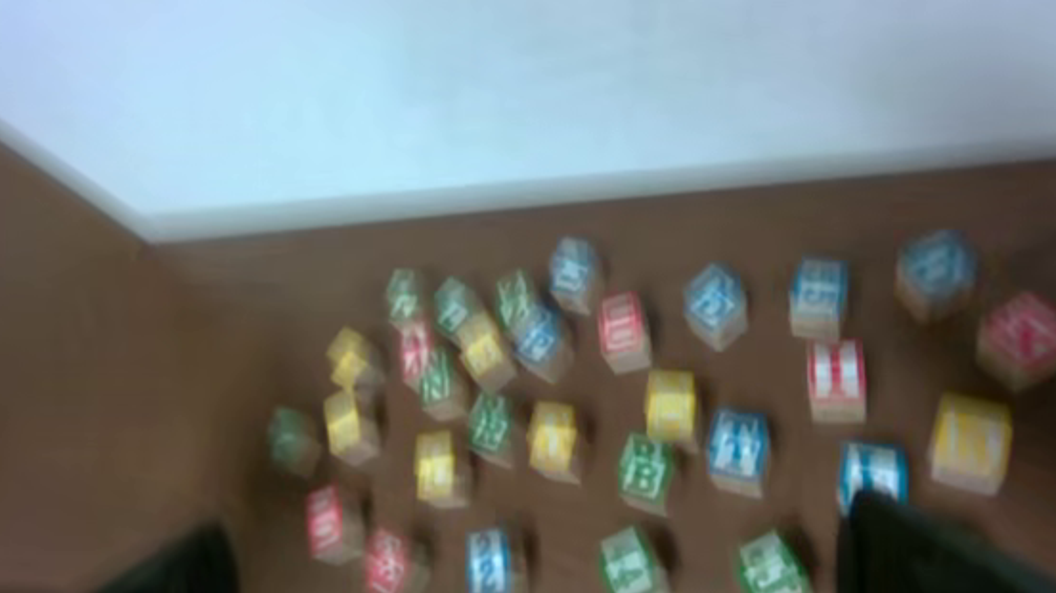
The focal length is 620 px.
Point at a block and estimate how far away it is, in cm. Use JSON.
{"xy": [970, 446], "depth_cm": 31.5}
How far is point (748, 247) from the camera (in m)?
0.462
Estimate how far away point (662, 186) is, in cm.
52.7
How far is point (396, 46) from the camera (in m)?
0.473
